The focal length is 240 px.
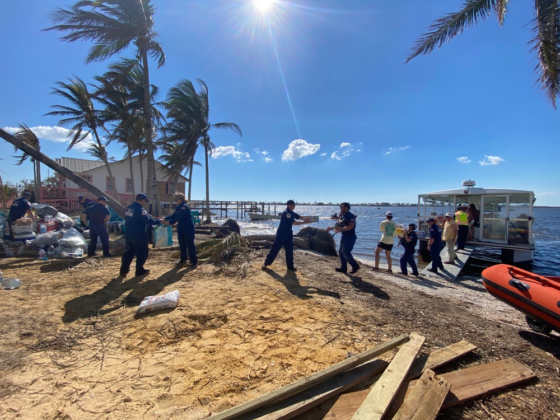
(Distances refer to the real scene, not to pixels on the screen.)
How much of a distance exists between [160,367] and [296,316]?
1.69m

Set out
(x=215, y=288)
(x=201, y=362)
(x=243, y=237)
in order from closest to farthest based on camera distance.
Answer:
(x=201, y=362) < (x=215, y=288) < (x=243, y=237)

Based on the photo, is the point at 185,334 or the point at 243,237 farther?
the point at 243,237

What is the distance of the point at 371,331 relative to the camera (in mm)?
2871

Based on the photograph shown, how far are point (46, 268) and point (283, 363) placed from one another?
5.80m

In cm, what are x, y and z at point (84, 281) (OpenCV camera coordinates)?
(-367, 134, 448)

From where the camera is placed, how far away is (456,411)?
1.80 meters

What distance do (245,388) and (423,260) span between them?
39.8 feet

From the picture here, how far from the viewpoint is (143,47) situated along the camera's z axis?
32.7ft

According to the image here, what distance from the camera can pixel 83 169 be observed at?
2516 cm

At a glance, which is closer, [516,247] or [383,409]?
[383,409]

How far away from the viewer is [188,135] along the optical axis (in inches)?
704

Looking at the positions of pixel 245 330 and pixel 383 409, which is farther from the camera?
pixel 245 330

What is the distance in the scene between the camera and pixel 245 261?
5762 mm

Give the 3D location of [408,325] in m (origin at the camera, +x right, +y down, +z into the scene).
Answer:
(1.67, 1.50, 3.11)

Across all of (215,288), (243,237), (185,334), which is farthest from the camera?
(243,237)

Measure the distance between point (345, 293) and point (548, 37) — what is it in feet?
22.8

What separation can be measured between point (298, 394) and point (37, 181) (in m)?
25.2

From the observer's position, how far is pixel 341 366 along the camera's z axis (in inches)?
80.4

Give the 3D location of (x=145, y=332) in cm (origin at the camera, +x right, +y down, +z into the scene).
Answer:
(-157, 143, 279)

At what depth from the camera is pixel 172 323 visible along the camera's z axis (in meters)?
2.96

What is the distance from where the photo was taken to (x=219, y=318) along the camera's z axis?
3.13 meters

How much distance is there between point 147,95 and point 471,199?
1498 cm
